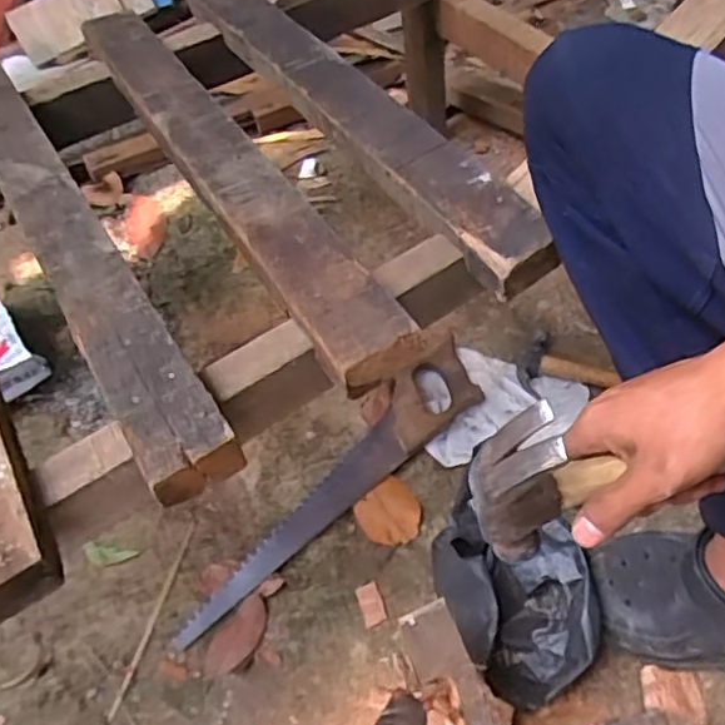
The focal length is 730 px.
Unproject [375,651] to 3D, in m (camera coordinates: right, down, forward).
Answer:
(0.016, 0.268, 0.717)

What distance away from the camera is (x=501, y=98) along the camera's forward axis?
1163mm

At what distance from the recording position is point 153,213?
1140 millimetres

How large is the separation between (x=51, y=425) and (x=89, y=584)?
0.23 meters

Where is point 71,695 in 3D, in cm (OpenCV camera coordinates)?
(-25.9, 30.0, 73.5)

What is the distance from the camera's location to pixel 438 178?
2.001 feet

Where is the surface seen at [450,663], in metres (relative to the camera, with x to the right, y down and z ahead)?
(0.066, 0.216, 0.549)

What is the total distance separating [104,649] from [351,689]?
240mm

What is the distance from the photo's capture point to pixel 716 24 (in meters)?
0.54

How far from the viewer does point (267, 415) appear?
1.891 ft

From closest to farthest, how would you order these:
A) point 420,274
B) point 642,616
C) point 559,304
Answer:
point 420,274, point 642,616, point 559,304

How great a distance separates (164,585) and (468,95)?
0.86 m

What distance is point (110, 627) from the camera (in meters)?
0.76

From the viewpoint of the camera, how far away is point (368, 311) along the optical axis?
1.758ft

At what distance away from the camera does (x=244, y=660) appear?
0.73 meters

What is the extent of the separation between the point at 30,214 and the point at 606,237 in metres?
0.47

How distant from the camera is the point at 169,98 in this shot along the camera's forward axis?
0.72 meters

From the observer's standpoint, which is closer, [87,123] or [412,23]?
[87,123]

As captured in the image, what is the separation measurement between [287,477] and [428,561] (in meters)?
0.19

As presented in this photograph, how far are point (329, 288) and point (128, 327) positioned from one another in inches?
5.84

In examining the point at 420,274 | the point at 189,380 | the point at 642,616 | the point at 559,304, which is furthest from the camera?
the point at 559,304

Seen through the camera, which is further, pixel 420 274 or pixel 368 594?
pixel 368 594

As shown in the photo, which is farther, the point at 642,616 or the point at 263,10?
the point at 263,10
